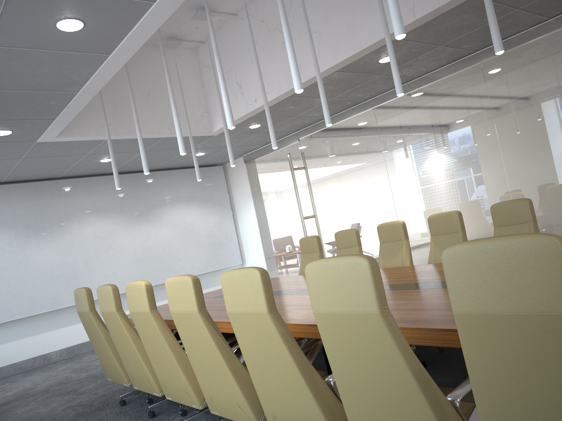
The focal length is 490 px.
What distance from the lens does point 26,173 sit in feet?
28.6

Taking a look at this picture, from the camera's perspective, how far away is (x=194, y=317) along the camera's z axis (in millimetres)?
3399

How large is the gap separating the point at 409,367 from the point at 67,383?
6.56m

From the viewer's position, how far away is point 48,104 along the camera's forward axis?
5.49 metres

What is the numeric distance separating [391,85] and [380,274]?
6.27 m

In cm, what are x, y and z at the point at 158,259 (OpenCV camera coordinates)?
(-269, 106, 1065)

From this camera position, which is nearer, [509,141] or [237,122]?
[509,141]

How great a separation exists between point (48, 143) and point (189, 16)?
2.78 m

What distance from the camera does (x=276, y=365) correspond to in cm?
285

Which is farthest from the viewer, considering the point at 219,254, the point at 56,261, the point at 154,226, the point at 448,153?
the point at 219,254

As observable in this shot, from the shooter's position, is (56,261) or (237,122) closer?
(237,122)

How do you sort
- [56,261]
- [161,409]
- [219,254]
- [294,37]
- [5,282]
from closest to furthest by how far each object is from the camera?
1. [161,409]
2. [294,37]
3. [5,282]
4. [56,261]
5. [219,254]

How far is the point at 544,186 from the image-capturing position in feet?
21.3

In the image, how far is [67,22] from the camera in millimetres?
3758

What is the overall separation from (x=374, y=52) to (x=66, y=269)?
7041 millimetres

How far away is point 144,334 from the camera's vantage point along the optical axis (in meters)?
4.23

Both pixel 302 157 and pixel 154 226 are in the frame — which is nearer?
pixel 302 157

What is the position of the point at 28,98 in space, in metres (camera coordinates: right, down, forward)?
(-2.70, -1.19, 5.20)

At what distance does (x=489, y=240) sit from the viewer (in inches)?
66.0

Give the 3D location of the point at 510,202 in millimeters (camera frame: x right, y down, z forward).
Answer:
(2395, -83, 5076)

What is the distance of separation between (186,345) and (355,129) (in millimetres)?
6087

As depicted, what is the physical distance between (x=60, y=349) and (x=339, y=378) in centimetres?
842

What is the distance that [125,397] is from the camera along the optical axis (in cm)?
581
